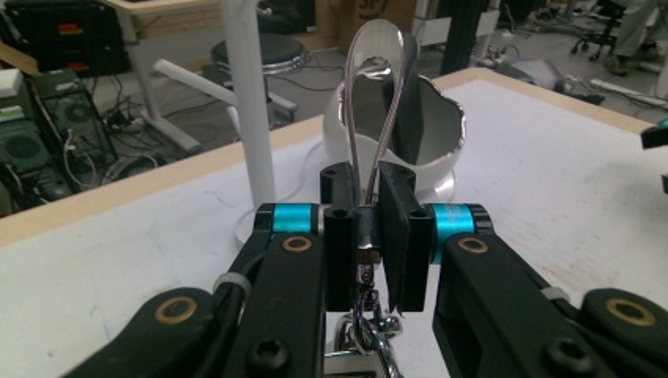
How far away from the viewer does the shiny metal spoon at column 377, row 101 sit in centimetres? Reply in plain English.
From the viewpoint of this photo, the shiny metal spoon at column 377, row 101 is 32.9 centimeters away.
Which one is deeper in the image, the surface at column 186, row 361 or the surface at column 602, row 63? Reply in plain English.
Comparing how far the surface at column 602, row 63 and the surface at column 186, row 361 are from the camera, the farther is the surface at column 602, row 63.
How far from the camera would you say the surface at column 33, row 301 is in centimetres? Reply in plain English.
The range from the camera to the surface at column 33, row 301 is 25.5 centimeters.
